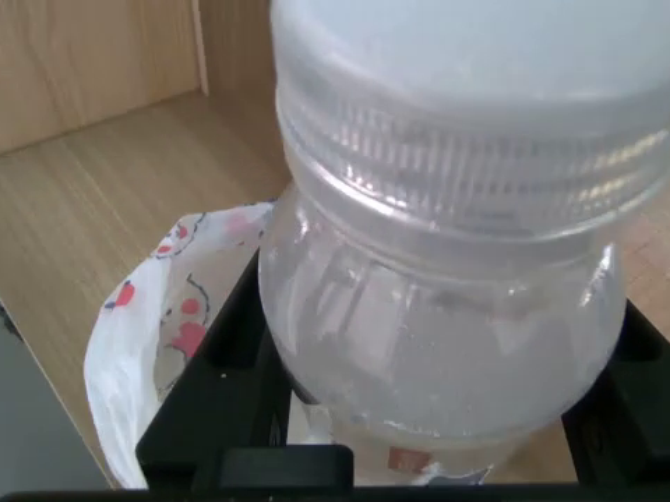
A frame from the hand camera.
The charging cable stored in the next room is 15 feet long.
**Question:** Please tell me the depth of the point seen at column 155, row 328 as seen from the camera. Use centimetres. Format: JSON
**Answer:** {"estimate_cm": 36.6}

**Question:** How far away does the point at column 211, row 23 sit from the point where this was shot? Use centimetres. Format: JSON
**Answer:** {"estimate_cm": 60.6}

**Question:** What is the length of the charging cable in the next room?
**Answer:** The charging cable in the next room is 15 feet long.

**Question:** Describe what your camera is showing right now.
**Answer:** A clear plastic container with a ribbed neck and a pale lid fills much of the view, with black gripper parts on either side of it. Behind it is a crumpled white item with a red and pink pattern, resting on a light wooden surface. Wooden panels rise at the back, and a grey area shows at the lower left.

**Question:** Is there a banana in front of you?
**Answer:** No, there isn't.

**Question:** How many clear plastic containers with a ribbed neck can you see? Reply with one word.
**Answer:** One

